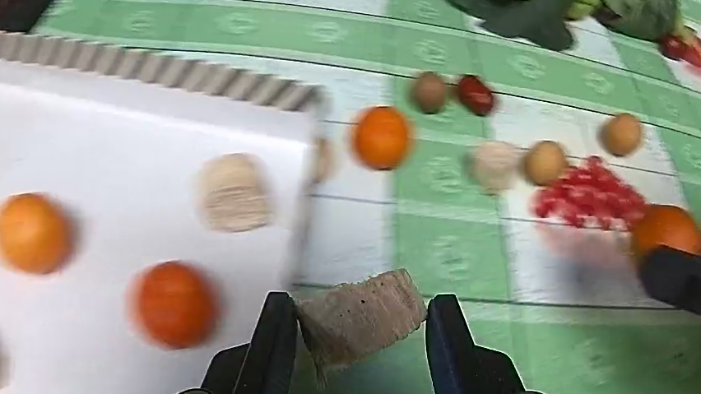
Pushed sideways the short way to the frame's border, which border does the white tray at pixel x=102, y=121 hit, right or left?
Left.
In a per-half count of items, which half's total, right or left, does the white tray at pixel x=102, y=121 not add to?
Right.
